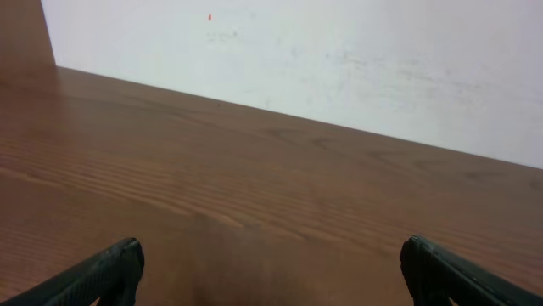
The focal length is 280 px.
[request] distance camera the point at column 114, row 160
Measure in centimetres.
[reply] 38.6cm
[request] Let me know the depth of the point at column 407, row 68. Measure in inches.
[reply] 21.3in
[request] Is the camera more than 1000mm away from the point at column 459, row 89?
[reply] no
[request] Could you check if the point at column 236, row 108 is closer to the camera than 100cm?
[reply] yes
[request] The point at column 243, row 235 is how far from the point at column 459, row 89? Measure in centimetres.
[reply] 52.0cm
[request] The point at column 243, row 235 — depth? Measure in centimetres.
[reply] 31.5cm
